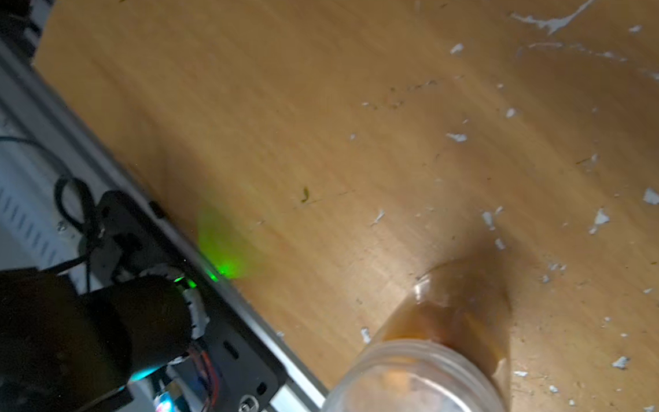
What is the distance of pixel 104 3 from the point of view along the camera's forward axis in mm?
326

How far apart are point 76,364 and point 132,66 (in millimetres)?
211

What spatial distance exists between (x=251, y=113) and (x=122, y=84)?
0.384 ft

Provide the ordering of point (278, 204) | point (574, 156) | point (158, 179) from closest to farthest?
point (574, 156), point (278, 204), point (158, 179)

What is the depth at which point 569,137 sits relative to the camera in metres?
0.20

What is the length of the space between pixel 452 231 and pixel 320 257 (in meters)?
0.09

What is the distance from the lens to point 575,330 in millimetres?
201

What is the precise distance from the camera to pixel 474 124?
218 mm

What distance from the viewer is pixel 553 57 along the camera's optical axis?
19.8 centimetres

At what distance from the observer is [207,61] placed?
291 millimetres

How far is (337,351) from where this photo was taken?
26.7cm

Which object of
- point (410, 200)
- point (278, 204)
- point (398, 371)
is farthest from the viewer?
point (278, 204)

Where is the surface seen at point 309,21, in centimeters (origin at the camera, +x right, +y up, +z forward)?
(-1.0, 10.7, 25.7)

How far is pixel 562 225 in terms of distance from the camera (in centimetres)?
20.1

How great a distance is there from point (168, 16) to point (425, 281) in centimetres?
25.1

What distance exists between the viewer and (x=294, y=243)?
0.27 m

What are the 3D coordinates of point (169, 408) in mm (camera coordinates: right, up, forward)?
(-120, -145, 303)

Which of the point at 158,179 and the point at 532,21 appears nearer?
the point at 532,21

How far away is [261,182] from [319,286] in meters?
0.08

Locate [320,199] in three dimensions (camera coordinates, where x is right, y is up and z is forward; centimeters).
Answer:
(-0.4, 0.3, 26.3)

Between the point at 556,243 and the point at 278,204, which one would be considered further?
the point at 278,204

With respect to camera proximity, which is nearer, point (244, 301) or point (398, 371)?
point (398, 371)

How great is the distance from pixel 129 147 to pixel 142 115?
2.8 cm
